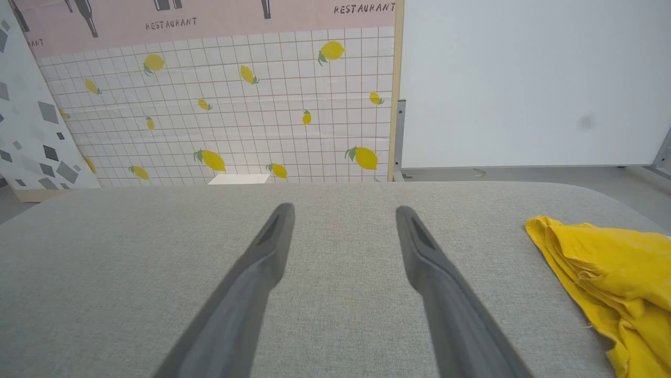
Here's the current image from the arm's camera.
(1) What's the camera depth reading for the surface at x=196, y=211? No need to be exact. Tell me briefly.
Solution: Depth: 15 inches.
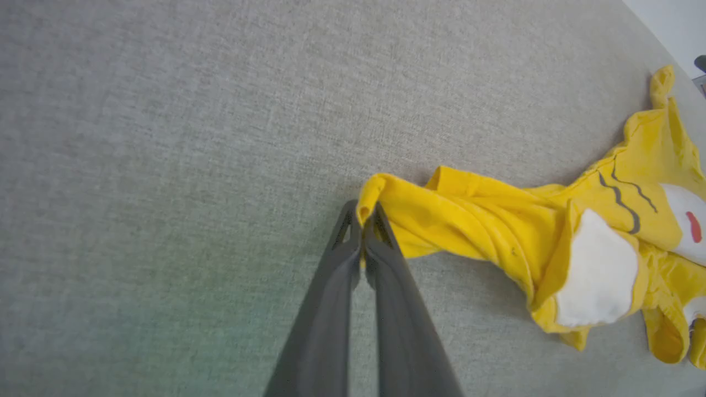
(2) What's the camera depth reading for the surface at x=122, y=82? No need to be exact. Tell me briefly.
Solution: Depth: 4 inches.
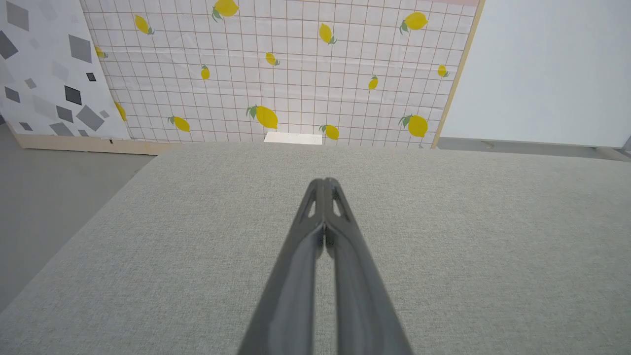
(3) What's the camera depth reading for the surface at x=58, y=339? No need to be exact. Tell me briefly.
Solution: Depth: 7 inches.
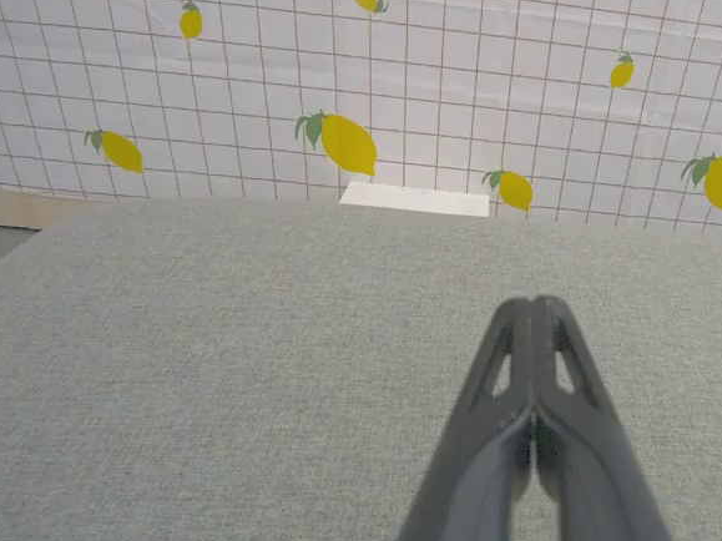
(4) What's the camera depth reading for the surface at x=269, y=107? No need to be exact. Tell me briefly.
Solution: Depth: 37 inches.
